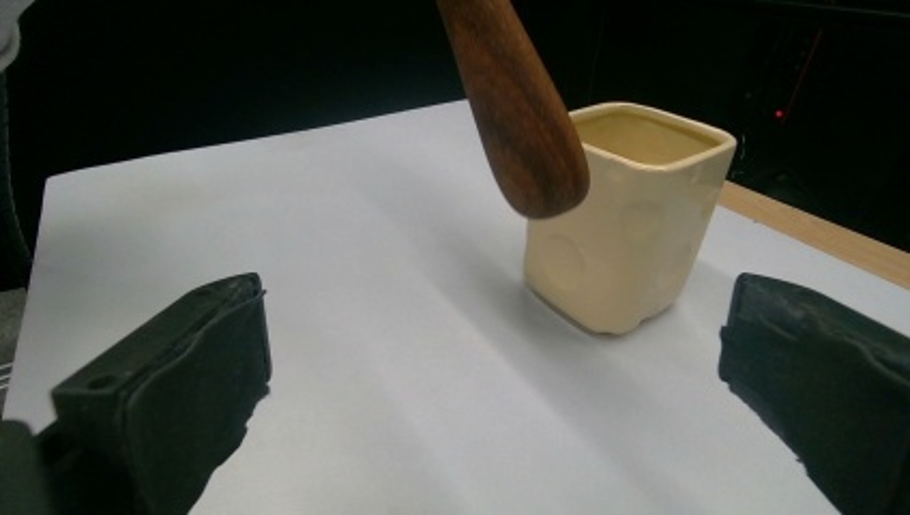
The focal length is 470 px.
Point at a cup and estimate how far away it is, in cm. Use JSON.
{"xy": [610, 252], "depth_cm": 23.3}
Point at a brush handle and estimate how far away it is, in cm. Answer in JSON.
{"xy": [529, 136], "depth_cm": 15.2}
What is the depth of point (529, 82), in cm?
14.8
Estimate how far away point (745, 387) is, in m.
0.079
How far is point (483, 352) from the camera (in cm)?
26.2
